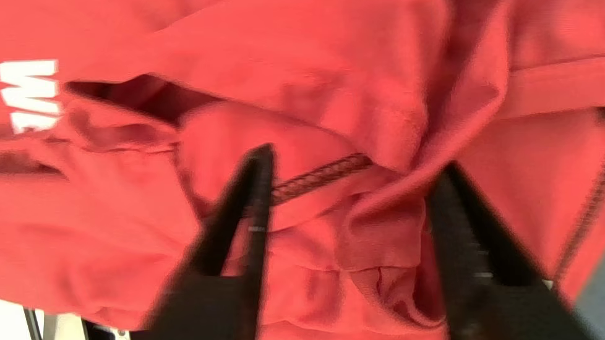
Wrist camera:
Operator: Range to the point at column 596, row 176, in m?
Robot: 0.126 m
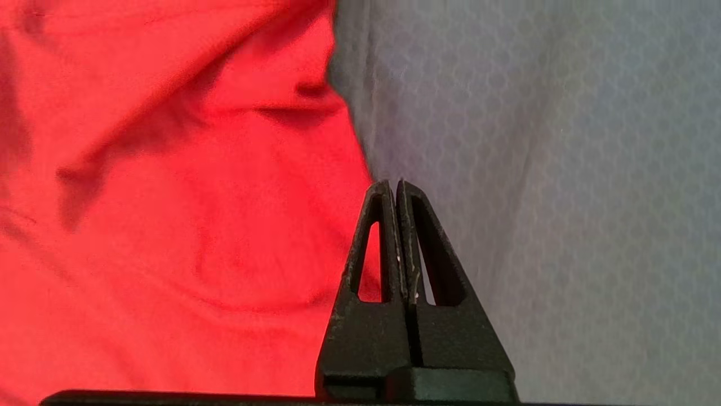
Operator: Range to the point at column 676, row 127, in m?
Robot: 0.143 m
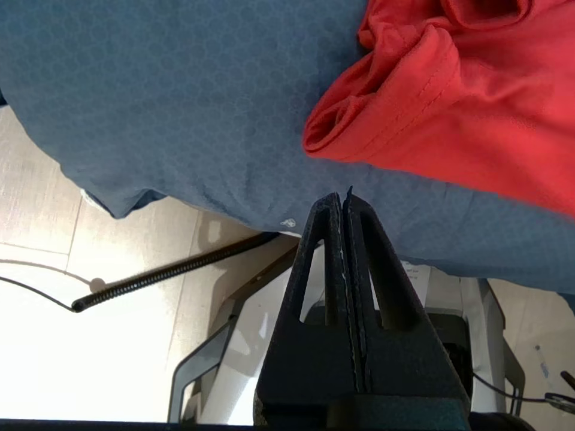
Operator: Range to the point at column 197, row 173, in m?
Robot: 0.231 m
